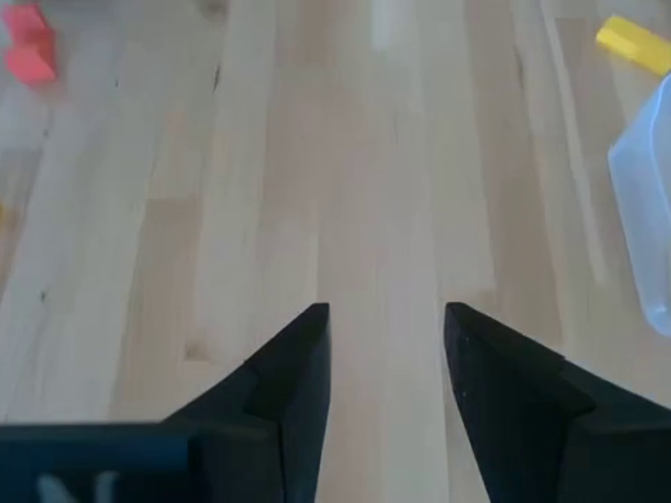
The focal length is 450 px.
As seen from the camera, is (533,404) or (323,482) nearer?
(533,404)

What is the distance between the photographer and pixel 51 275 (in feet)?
1.141

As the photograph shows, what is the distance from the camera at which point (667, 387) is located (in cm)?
33.5

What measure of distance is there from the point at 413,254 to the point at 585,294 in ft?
0.459

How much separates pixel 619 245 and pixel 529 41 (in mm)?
220

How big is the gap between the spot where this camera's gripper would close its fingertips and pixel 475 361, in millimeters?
29

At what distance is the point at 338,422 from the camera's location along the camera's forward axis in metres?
0.319

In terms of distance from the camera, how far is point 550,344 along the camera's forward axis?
343 mm

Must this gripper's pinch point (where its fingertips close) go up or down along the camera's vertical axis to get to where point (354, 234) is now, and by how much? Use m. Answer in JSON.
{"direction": "up", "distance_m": 0.033}

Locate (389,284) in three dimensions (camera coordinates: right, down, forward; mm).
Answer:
(42, 26, 355)

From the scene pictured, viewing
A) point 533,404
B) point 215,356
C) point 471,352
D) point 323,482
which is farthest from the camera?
point 215,356

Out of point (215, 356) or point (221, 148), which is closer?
point (215, 356)

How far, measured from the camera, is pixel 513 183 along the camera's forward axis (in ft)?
1.280

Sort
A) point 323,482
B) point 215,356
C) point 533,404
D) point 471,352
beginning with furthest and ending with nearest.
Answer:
point 215,356
point 323,482
point 471,352
point 533,404

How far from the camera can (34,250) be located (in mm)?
354

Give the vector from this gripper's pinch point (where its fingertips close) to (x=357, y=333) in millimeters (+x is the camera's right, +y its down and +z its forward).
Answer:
(4, 42, 232)

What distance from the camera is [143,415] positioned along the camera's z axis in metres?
0.316

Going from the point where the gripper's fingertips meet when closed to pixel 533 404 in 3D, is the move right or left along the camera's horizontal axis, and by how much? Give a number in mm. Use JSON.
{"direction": "right", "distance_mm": 17}

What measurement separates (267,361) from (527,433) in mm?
42

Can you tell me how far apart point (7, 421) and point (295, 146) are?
0.293 meters

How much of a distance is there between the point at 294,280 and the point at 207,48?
0.242m

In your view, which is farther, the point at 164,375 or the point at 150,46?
the point at 150,46

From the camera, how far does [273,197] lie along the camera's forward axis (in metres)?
0.377

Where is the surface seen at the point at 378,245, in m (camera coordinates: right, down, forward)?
(0.034, -0.005, 0.366)

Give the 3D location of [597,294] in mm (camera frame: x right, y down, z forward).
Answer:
(209, 34, 358)

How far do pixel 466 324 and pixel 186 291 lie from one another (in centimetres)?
29.1

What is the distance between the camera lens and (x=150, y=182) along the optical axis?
37.8 cm
